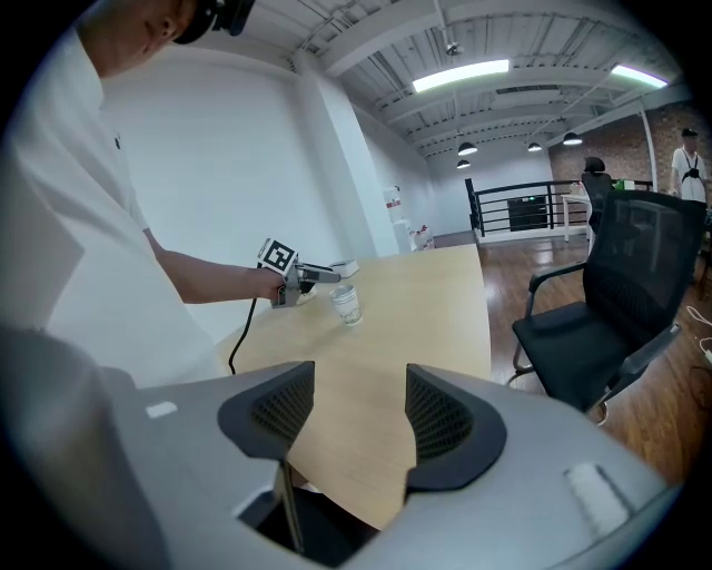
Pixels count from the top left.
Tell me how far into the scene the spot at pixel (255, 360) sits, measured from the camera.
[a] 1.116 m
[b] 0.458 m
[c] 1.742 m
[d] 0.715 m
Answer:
b
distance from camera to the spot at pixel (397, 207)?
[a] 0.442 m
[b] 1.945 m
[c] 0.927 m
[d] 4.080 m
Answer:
b
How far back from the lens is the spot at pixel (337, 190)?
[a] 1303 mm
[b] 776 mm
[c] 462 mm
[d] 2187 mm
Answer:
a
